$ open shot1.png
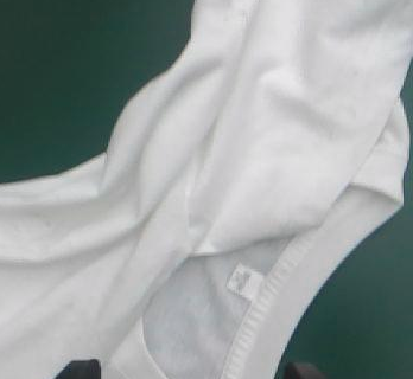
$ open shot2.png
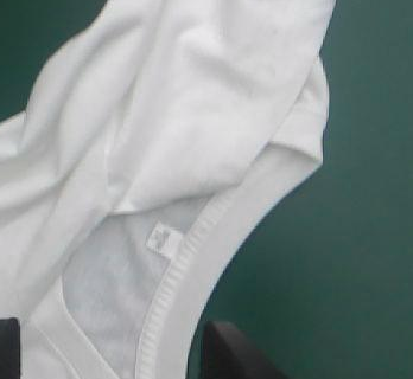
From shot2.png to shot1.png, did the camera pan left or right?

left

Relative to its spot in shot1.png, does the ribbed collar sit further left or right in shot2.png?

left

